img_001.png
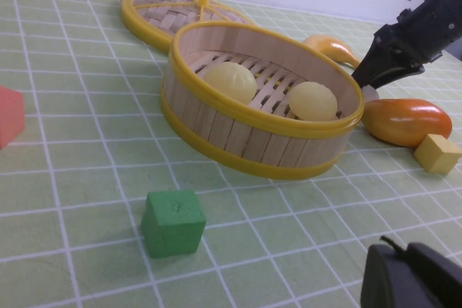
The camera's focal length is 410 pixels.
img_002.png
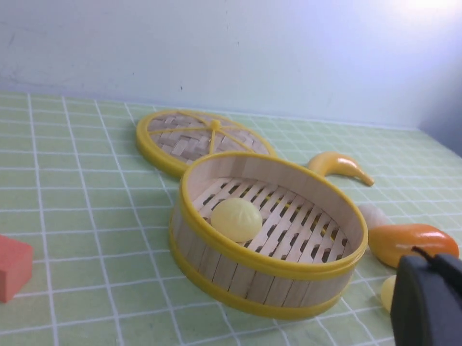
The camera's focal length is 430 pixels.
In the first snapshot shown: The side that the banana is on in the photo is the right.
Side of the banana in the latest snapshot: right.
